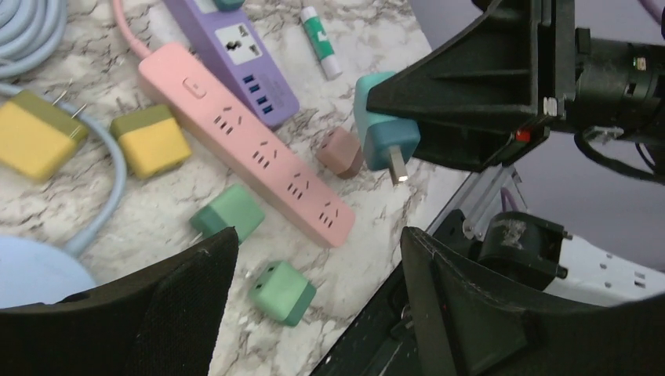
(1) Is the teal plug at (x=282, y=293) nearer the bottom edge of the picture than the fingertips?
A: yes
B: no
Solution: A: yes
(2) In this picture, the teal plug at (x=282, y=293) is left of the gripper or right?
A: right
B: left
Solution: B: left
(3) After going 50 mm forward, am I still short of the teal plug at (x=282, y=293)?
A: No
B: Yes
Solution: A: No
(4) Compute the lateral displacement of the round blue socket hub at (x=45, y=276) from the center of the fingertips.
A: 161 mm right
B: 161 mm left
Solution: B: 161 mm left
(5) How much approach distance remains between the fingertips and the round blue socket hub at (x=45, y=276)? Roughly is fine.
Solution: 7 mm.
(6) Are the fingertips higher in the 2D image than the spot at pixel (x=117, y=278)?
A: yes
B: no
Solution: A: yes
